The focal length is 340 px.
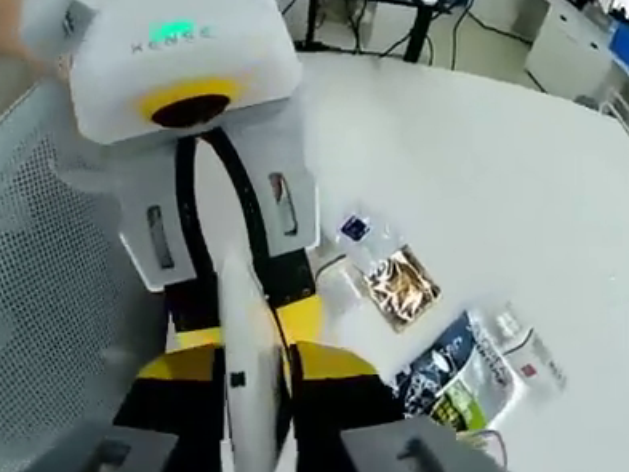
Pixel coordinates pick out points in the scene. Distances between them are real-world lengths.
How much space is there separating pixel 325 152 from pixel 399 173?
89 mm

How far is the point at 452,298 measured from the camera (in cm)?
30.7

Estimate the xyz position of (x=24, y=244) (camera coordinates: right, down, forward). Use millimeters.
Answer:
(-194, 12, 167)

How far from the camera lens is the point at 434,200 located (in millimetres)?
366

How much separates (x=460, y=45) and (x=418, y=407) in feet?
9.094

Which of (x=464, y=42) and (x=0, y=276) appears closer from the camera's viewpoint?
(x=0, y=276)

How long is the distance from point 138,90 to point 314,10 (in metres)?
1.805

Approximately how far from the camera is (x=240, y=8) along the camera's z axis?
6.2cm

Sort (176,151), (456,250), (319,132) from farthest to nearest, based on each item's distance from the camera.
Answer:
(319,132), (456,250), (176,151)

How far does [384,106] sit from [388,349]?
32.5cm

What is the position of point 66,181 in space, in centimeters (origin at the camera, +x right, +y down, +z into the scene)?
(-19.3, -3.8, 21.1)

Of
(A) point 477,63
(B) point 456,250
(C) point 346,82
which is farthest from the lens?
(A) point 477,63

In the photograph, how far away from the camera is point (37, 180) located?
178mm

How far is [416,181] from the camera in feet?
1.236

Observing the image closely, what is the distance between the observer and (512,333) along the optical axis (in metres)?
0.273

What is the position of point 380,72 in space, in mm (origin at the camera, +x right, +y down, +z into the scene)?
(113, -256, 490)

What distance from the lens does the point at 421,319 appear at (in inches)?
11.50

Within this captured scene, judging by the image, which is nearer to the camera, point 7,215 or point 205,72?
point 205,72

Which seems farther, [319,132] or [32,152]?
[319,132]

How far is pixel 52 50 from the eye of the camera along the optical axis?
6.1cm

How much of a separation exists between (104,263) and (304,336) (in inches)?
8.24

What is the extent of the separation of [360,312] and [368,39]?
2020 mm

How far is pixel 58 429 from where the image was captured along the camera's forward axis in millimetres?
175
